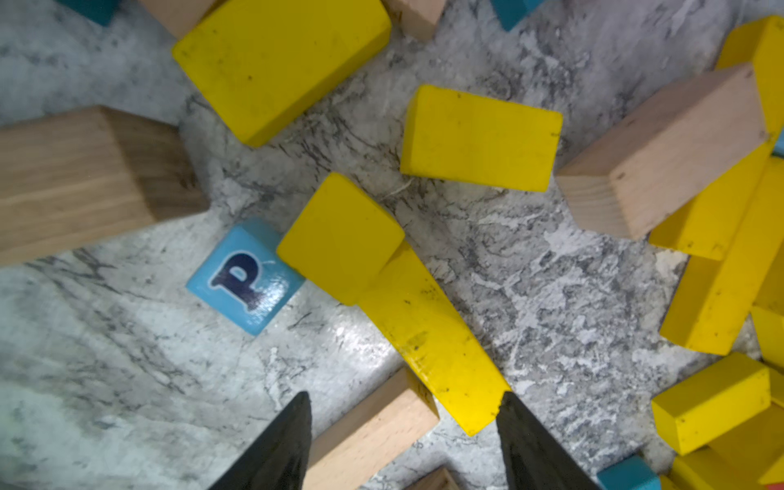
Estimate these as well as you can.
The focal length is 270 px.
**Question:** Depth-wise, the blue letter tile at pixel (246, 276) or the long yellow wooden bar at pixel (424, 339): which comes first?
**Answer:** blue letter tile

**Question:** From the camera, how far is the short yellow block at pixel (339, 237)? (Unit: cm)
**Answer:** 8.2

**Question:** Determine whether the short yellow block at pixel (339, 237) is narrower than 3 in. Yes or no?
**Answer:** Yes

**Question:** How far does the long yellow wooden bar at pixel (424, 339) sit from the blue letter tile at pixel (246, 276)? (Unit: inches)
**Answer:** 2.8

